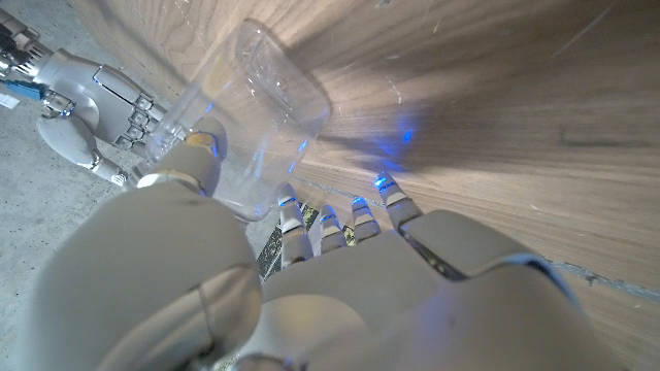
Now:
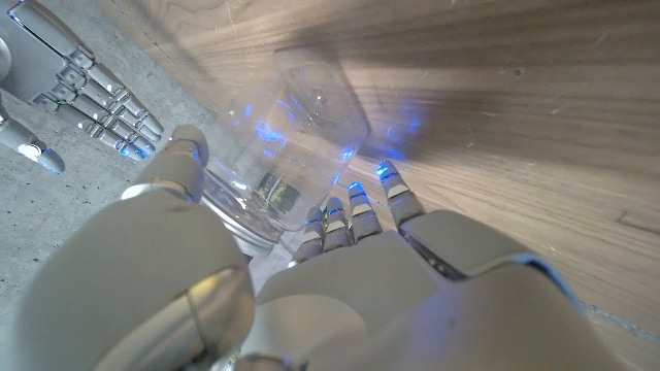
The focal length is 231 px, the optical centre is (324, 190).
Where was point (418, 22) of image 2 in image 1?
out of view
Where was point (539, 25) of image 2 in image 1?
out of view
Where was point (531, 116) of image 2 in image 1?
[423, 44]
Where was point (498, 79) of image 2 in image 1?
[380, 16]
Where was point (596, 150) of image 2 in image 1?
[491, 60]
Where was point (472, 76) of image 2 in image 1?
[362, 22]
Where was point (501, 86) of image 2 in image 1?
[385, 21]
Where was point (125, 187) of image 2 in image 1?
hidden
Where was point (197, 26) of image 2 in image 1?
[190, 64]
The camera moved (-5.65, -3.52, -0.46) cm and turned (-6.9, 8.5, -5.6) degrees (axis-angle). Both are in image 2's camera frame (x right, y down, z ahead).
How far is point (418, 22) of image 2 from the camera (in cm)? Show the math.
In image 1: out of view, so can't triangulate
Estimated depth ≈ 10.0 cm
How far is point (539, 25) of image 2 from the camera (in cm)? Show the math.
In image 1: out of view, so can't triangulate
Estimated depth ≈ 7.6 cm
